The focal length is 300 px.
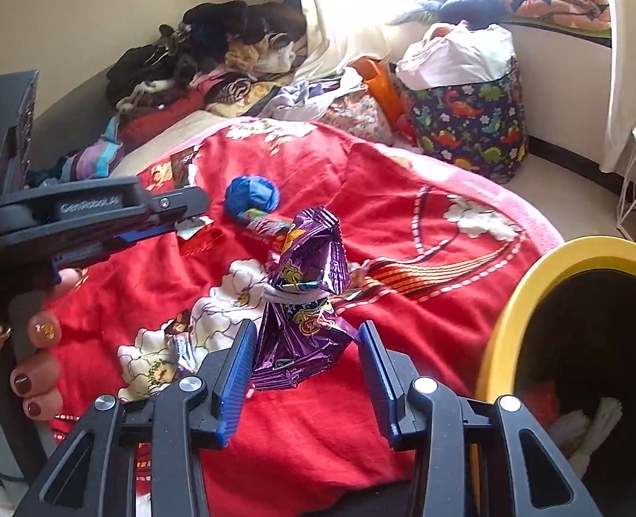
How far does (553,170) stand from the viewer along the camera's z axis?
983 millimetres

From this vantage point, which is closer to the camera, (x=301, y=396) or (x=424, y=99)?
(x=301, y=396)

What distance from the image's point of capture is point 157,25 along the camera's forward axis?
1.462 metres

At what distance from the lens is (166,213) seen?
5.58 inches

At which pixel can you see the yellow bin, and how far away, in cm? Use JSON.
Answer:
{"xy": [549, 256], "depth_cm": 16.5}

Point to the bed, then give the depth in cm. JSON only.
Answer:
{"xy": [406, 228], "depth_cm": 26.9}

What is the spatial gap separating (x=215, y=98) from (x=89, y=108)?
1.011m

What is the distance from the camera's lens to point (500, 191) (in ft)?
0.942

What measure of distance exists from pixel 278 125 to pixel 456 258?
0.490 metres

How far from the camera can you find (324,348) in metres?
0.113

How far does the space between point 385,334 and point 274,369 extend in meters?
0.105

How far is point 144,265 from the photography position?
309 millimetres

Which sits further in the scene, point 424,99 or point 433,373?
point 424,99

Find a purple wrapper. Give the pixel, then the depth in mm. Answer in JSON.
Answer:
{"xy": [304, 304], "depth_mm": 116}

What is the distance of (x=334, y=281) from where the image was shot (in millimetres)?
116

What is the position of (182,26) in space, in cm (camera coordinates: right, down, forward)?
(-80.9, -140.6, 122.0)

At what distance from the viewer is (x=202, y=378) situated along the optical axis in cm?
8.2

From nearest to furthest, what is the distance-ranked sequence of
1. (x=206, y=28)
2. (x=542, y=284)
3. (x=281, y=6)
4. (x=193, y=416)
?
(x=193, y=416) → (x=542, y=284) → (x=206, y=28) → (x=281, y=6)

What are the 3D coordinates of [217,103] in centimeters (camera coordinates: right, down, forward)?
(-56.3, -87.6, 143.4)

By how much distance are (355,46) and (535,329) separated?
1738 millimetres
